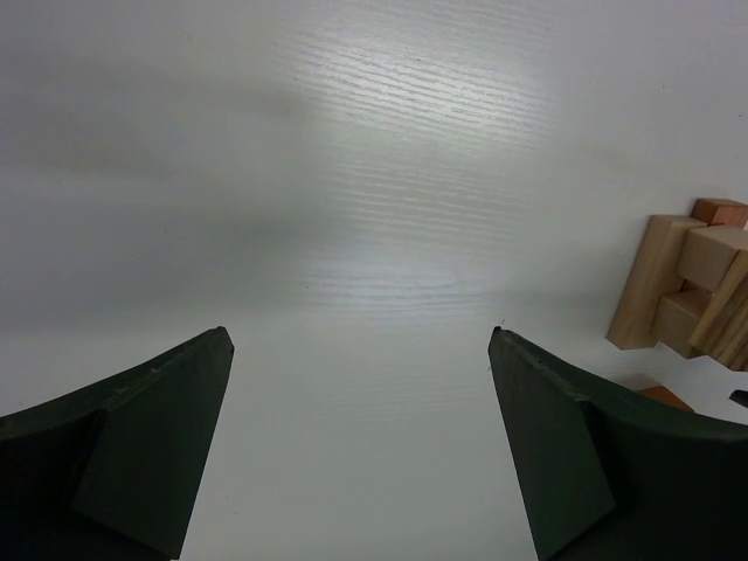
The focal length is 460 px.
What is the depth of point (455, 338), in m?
0.275
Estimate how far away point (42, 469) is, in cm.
6.6
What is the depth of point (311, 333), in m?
0.246
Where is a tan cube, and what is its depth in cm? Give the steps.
Pixel: (710, 250)
Endpoints: (695, 284), (725, 226)
Size in pixels = √((725 - 695)² + (284 - 226)²) = 65 px
Actual size ≈ 3.8 cm
Depth = focal length · actual size / size in pixels = 460 · 3.8 / 65 = 26.9 cm
